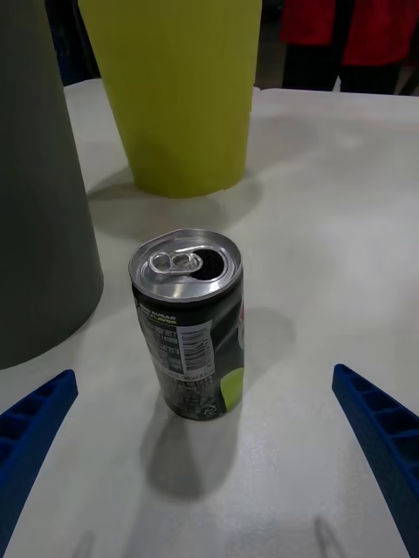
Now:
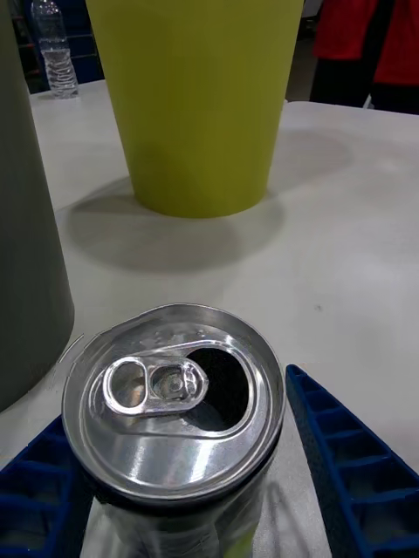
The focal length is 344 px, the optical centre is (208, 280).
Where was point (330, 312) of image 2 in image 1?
[297, 258]
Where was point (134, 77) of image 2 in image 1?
[131, 86]
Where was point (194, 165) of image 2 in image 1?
[183, 153]
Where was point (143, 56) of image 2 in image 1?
[138, 70]
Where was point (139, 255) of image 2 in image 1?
[145, 229]
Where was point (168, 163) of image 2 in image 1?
[162, 153]
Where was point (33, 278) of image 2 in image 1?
[80, 241]
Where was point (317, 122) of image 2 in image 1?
[288, 107]
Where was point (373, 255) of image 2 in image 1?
[331, 215]
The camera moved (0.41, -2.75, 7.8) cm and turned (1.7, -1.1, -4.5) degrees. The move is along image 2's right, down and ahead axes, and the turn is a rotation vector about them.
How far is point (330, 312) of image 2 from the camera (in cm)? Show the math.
Match in image 1: (297, 258)
Lens distortion: small
Corrected for the turn = (297, 258) rotated by (-1.7, 1.1, 4.5) degrees = (305, 275)
Shift in y = 275 - 312 = -37 px
Pixels from centre = 275 - 280 = -5 px
Depth = (focal length * move down - pixels from centre * move ahead) / shift = (344 * (-2.75) - (-5) * 7.8) / (-37) = (-946 - (-39)) / (-37) = -907 / (-37) = 24.5 cm
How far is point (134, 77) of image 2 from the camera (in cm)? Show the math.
Match in image 1: (131, 86)
Lens distortion: small
Corrected for the turn = (131, 86) rotated by (-1.7, 1.1, 4.5) degrees = (154, 95)
Shift in x = 154 - 134 = 20 px
Pixels from centre = 154 - 208 = -54 px
Depth = (focal length * move right - pixels from centre * move ahead) / shift = (344 * 0.41 - (-54) * 7.8) / 20 = (141.04 - (-421.2)) / 20 = 562.24 / 20 = 28.1 cm
